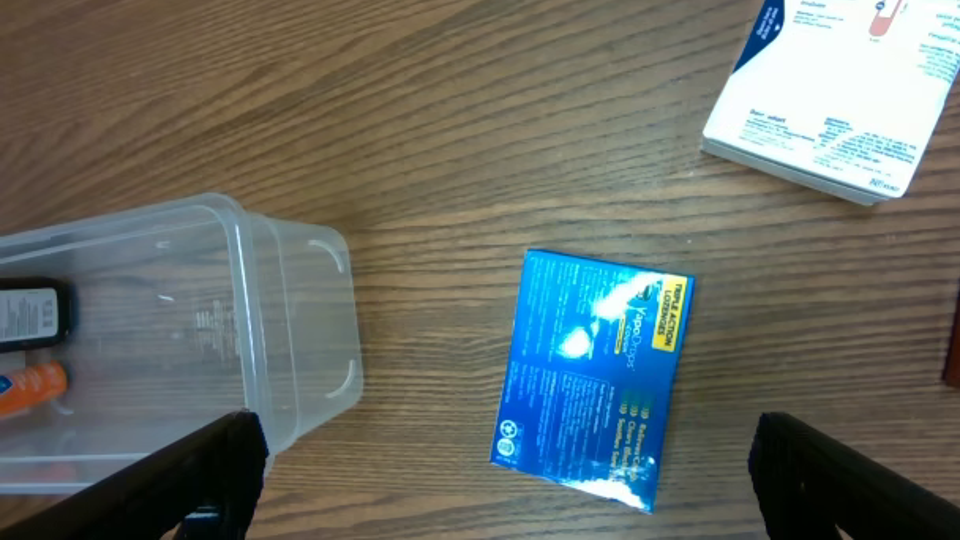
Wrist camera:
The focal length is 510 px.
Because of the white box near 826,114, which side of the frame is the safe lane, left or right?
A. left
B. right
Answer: A.
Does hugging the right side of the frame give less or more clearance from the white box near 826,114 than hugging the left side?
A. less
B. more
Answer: A.
